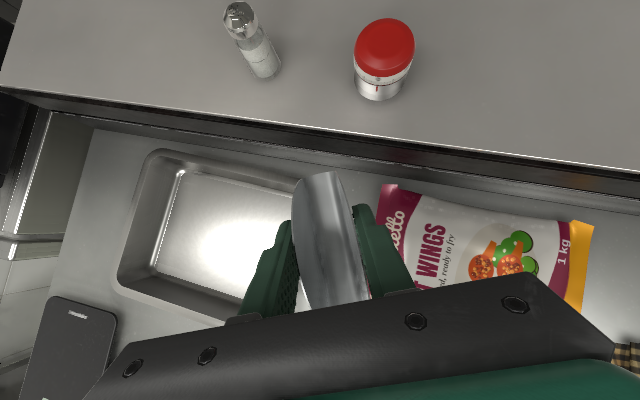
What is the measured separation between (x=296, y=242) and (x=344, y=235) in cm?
4.6

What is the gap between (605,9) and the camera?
0.889 feet

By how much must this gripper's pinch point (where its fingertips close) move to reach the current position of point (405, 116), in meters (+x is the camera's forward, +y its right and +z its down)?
(0.138, 0.099, -0.117)

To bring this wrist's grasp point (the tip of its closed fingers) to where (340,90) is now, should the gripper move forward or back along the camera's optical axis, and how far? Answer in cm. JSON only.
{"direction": "forward", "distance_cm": 15.3}

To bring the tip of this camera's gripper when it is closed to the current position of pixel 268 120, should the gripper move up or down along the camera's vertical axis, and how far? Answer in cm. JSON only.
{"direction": "up", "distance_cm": 12.0}

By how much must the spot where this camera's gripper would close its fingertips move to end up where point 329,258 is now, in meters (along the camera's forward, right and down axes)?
(0.015, 0.002, 0.024)

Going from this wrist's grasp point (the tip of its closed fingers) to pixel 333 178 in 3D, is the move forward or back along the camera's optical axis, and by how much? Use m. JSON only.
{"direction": "forward", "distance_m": 0.019}

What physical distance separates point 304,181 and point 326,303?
3.27 inches

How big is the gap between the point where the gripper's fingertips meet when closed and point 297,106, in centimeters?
21.2

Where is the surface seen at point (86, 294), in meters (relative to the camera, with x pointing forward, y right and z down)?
(0.495, -0.480, 0.194)

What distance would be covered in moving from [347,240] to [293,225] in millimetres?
48

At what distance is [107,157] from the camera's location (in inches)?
20.62

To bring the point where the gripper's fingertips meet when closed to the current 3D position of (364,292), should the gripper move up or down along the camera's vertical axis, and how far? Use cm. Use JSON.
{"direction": "down", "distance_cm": 3.7}

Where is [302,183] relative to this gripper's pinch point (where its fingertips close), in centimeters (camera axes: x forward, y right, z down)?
(1.6, -1.6, -2.8)

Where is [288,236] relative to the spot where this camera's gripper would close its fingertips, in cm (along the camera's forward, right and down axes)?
(-2.1, -2.1, 0.4)

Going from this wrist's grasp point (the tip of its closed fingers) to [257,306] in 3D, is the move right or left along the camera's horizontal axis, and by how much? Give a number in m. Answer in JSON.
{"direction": "left", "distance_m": 0.027}

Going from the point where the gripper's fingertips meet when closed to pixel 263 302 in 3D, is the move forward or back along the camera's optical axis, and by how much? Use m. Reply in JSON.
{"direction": "back", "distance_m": 0.063}

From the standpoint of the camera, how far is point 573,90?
0.267 meters

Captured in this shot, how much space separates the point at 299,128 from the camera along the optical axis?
316mm

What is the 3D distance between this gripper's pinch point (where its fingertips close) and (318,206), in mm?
24
